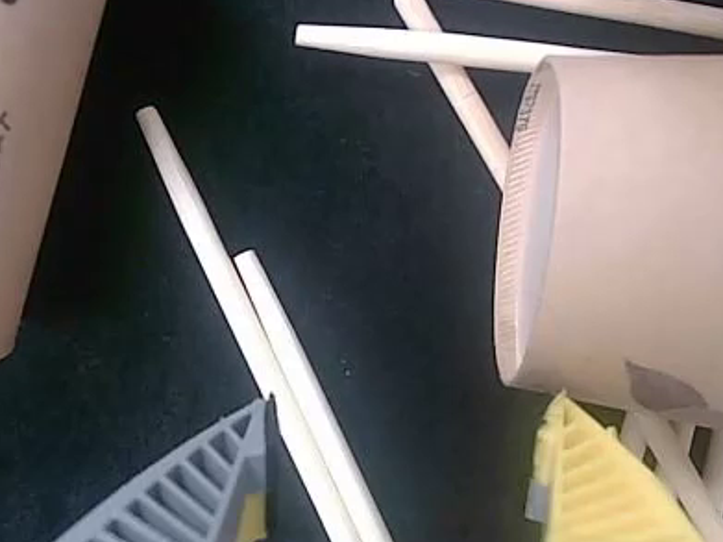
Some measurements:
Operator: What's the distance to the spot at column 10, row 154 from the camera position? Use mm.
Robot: 141 mm.
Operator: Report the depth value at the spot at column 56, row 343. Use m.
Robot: 0.175 m.
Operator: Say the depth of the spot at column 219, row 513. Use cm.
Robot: 10.1 cm.
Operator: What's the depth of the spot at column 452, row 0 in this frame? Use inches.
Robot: 7.0 in.
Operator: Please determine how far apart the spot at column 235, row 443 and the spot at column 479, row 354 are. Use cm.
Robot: 7.1 cm.
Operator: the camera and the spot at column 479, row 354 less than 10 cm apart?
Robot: No.
